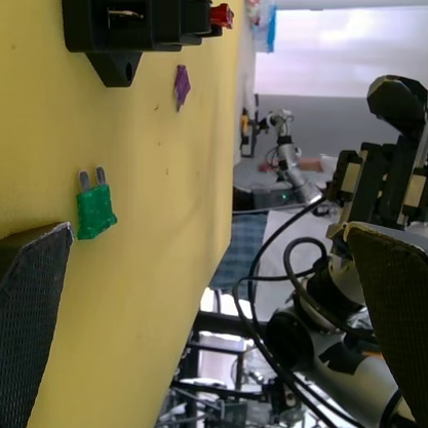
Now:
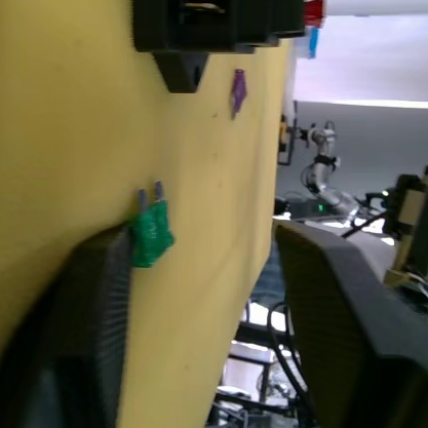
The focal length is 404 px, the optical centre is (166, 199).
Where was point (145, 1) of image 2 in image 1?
[73, 9]
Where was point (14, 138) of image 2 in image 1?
out of view
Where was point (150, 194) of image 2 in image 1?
[92, 176]
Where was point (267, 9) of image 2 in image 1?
[177, 14]
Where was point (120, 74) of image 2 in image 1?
[55, 72]
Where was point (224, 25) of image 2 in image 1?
[143, 28]
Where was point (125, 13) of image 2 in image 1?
[56, 20]
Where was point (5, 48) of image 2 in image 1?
out of view
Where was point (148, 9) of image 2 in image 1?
[76, 16]
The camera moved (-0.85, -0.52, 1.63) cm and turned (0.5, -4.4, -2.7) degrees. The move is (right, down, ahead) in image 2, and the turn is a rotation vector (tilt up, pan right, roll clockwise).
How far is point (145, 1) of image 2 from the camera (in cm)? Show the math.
Same point in image 1: (73, 9)
Lens distortion: small
With the camera's turn undone = (73, 9) rotated by (-0.5, 4.4, 2.7) degrees = (114, 12)
Parallax in x = 114 - 145 = -31 px
Pixels from centre = 114 - 166 = -52 px
Depth = (focal length * move right - pixels from centre * move ahead) / parallax = (404 * (-0.85) - (-52) * 1.63) / (-31) = (-343.4 - (-84.76)) / (-31) = -258.64 / (-31) = 8.3 cm
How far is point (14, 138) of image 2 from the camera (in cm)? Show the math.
Same point in image 1: out of view, so can't triangulate
Depth by eye: about 5.7 cm
